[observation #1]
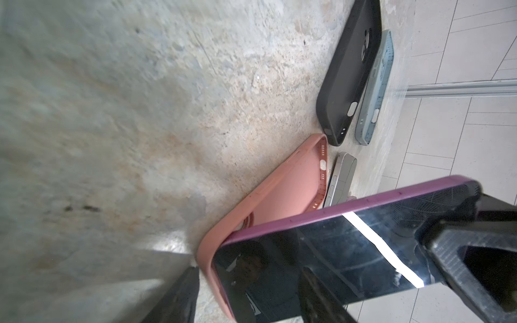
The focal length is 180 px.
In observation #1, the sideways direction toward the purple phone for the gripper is right.
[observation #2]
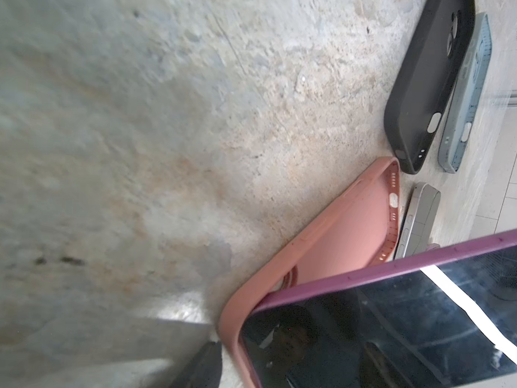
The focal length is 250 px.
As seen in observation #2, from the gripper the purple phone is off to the right.
